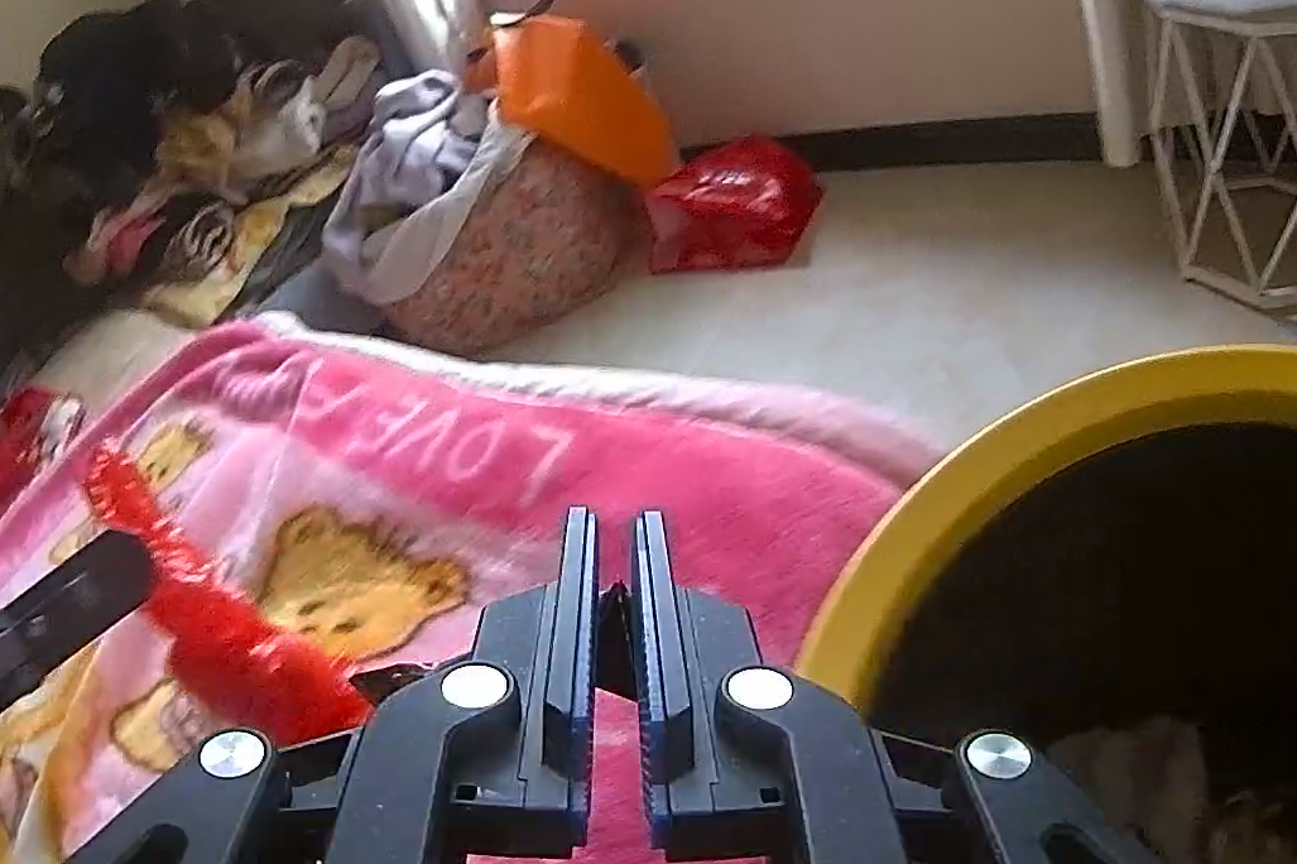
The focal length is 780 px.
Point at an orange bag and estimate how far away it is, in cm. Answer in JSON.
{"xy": [566, 86], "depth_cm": 143.8}
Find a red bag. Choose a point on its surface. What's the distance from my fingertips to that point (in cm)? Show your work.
Where the fingertips would meet: pixel (622, 556), depth ≈ 12.9 cm
Red bag: pixel (734, 206), depth ≈ 142.9 cm
Ahead = object depth - fingertip depth = 142.9 - 12.9 = 130.0 cm
Right of the fingertips ≈ 22.1 cm
Down from the fingertips ≈ -29.1 cm
Straight-line distance = √(ahead² + right² + down²) = √(130.0² + 22.1² + (-29.1)²) = 135.0 cm
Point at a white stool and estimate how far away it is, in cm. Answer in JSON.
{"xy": [1267, 149], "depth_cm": 90.9}
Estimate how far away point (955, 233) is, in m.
1.24
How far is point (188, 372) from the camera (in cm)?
73.5
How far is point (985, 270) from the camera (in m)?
1.14
